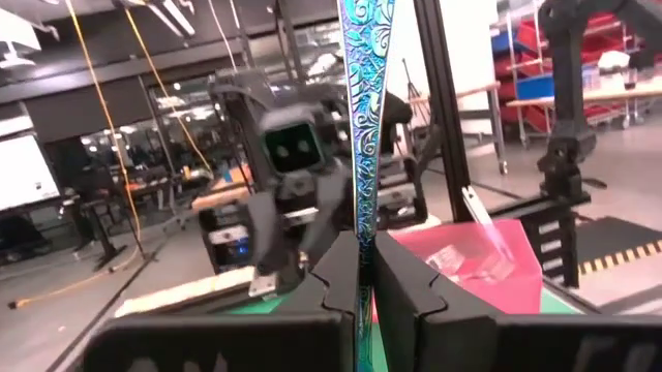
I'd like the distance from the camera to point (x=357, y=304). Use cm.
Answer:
roughly 6.2 cm
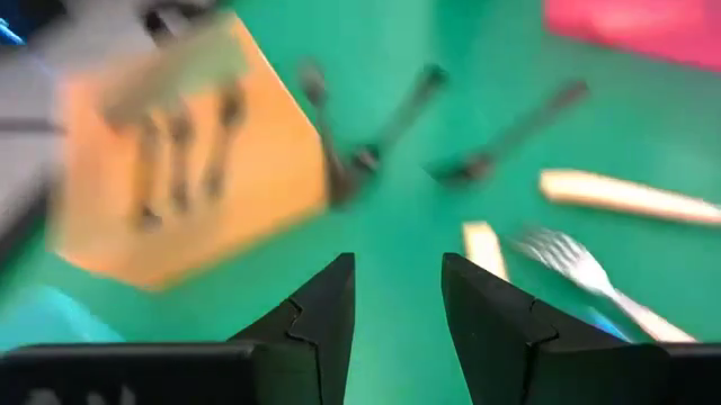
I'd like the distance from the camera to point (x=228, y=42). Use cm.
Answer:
roughly 38.2 cm
